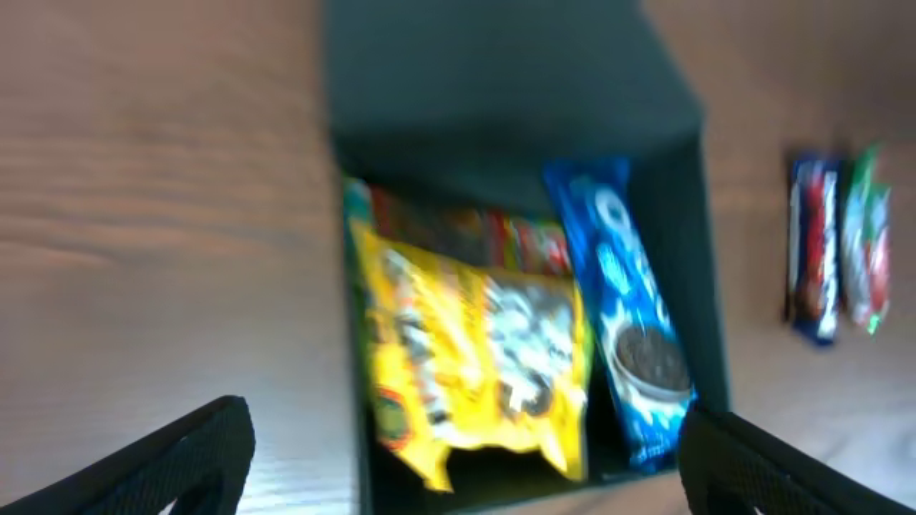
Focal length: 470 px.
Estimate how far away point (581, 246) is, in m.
0.280
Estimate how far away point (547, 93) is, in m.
0.239
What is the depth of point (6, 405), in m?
0.241
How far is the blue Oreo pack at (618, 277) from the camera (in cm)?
26.7
